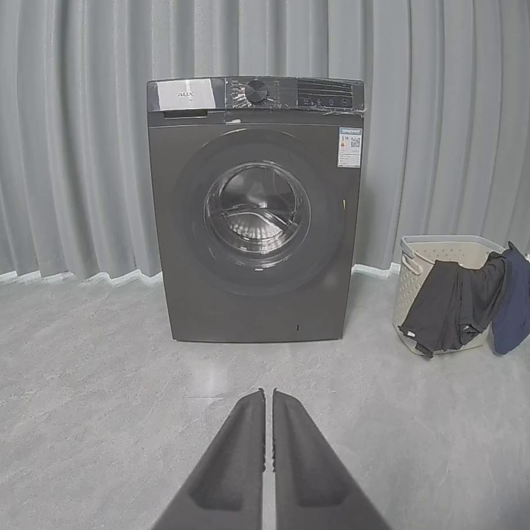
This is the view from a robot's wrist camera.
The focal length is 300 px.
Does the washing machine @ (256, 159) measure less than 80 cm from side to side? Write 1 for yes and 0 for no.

1

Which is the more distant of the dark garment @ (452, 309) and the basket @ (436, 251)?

the basket

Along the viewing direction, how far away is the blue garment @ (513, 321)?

78.1 cm

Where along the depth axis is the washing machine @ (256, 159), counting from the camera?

79.9 cm

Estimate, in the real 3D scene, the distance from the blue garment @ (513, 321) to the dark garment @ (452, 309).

27.1 cm

